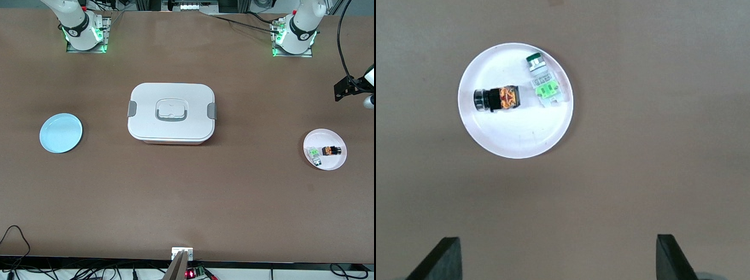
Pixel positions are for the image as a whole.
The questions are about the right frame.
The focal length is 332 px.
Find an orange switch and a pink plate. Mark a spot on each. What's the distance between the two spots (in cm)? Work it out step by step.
Orange switch: at (500, 97), depth: about 51.4 cm
Pink plate: at (515, 144), depth: about 55.3 cm
Gap in the image plane: about 7.8 cm
Depth gap = 55.3 - 51.4 = 3.9 cm
Straight-line distance = sqrt(gap in the image plane^2 + depth gap^2) = sqrt(7.8^2 + 3.9^2) = 8.7 cm
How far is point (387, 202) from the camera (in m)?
0.58
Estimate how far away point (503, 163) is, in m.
0.56
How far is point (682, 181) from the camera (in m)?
0.56
